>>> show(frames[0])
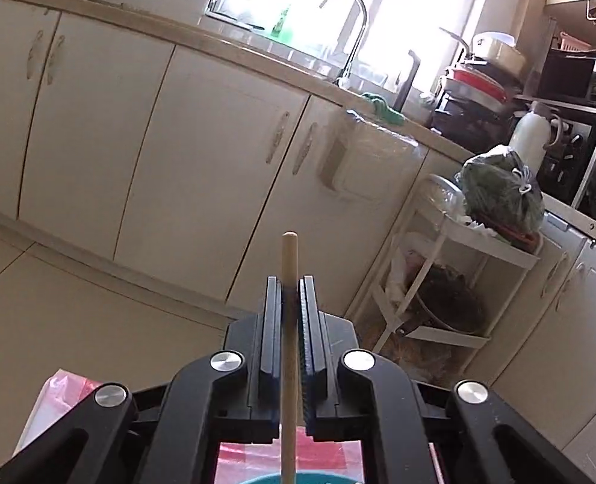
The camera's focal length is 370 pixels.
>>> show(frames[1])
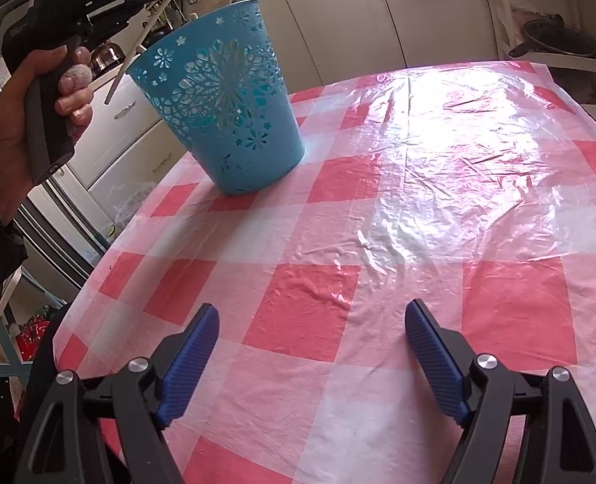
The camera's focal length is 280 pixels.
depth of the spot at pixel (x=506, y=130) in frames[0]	48.6 inches
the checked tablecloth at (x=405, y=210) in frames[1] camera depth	6.6 inches
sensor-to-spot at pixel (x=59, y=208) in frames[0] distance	37.8 inches
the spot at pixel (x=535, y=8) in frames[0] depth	47.9 inches
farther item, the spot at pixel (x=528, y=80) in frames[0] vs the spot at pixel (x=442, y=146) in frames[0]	The spot at pixel (x=528, y=80) in frames[0]
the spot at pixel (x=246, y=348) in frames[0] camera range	3.5 inches
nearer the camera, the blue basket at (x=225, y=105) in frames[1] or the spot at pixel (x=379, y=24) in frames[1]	The blue basket at (x=225, y=105) in frames[1]
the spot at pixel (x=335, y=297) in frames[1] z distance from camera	5.8 inches
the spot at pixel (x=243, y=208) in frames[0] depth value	39.7 inches
